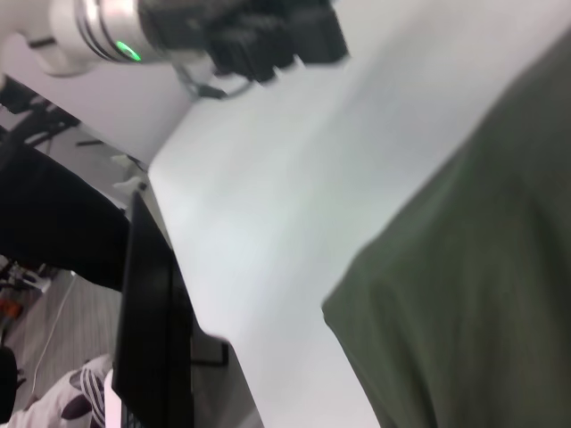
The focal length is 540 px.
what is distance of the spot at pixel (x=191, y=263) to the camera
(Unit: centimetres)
That's 55.5cm.

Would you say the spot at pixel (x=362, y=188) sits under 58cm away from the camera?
Yep.

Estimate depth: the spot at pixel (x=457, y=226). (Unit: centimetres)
The spot at pixel (x=457, y=226) sits about 27.1cm away.

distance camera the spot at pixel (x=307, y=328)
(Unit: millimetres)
The camera is 374mm from the spot at pixel (x=307, y=328).

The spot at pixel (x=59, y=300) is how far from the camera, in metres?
Estimated at 3.434m.

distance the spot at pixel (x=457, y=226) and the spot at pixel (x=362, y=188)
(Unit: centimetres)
Somewhere around 13.6cm.

